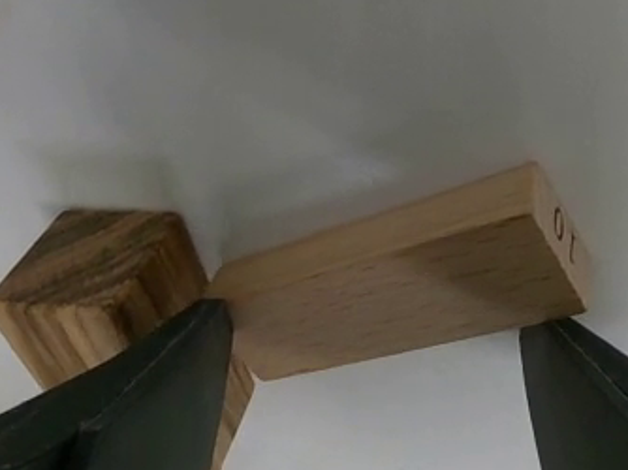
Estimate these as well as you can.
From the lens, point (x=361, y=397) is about one hundred eighty-two millimetres away.
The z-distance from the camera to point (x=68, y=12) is one hundred thirty-one millimetres.
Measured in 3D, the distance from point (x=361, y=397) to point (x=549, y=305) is sixty-eight millimetres.
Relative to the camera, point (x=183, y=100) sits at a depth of one hundred thirty-seven millimetres.
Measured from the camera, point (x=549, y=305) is one hundred twenty-seven millimetres away.
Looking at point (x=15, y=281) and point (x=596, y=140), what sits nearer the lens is point (x=596, y=140).
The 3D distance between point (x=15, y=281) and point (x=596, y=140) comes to one hundred thirteen millimetres.
